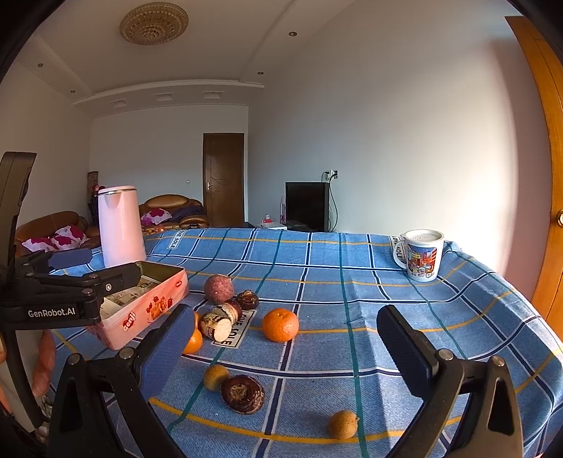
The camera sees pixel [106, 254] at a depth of 45 cm.
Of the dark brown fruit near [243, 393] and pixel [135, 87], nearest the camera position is the dark brown fruit near [243, 393].
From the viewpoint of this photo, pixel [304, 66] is 206 cm away.
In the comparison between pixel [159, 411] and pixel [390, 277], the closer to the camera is pixel [159, 411].
